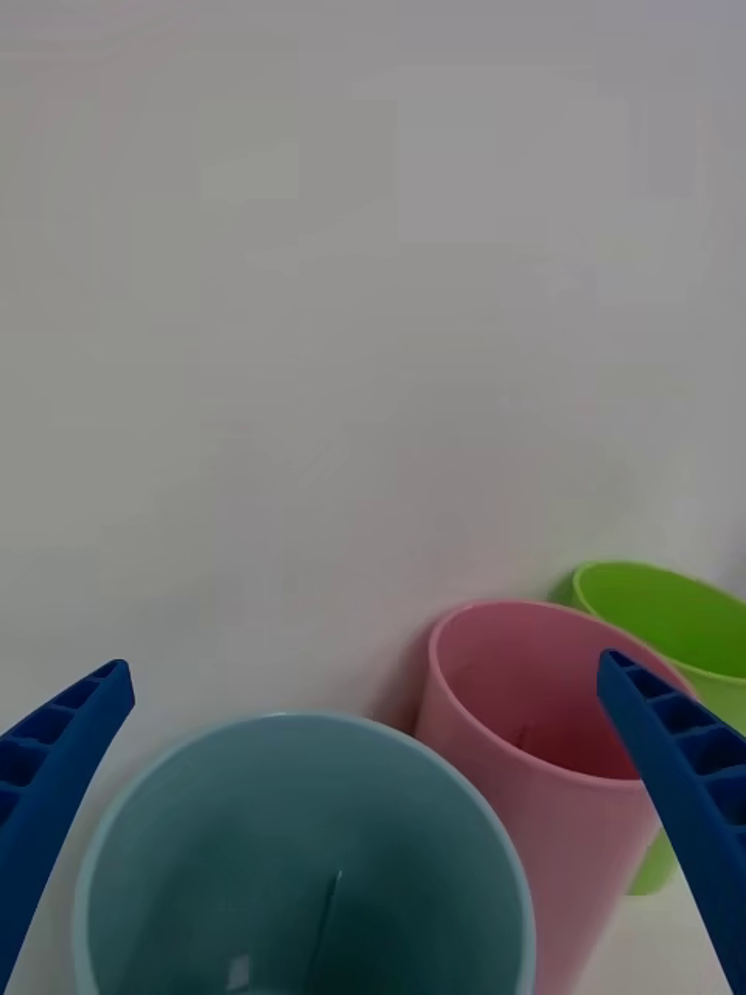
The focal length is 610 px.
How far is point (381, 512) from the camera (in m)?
0.336
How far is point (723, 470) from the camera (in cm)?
65.0
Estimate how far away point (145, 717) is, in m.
0.285
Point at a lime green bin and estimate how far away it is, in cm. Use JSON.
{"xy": [706, 633], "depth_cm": 53.3}
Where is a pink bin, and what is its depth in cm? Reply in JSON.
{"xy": [521, 706], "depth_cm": 47.2}
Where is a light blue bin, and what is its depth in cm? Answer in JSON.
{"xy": [302, 855], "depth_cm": 31.9}
